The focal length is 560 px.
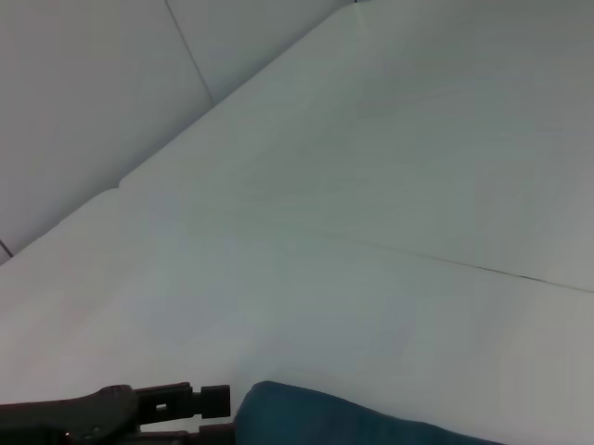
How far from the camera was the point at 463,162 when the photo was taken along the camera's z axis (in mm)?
540

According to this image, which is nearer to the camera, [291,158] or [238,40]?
[291,158]

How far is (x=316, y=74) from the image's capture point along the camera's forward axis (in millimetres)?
857

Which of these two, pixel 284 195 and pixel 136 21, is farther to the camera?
pixel 136 21

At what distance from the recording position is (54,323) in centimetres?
56.1

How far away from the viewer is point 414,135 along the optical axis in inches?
24.13

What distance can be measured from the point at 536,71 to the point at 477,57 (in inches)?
3.84

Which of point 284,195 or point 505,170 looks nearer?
point 505,170

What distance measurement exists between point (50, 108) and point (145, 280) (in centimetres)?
31.5

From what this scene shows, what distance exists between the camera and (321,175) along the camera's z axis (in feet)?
2.010

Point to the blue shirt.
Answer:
[334,419]

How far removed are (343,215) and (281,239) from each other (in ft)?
0.211

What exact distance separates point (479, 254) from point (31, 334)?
0.431m

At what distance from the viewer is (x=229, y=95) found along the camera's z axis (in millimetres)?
915

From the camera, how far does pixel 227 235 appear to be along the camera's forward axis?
581 millimetres

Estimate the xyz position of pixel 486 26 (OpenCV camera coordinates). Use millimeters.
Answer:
(253, -272, 777)

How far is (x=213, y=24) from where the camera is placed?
88.3cm

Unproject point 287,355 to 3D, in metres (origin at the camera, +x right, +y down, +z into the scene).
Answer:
(-0.011, 0.097, 0.418)
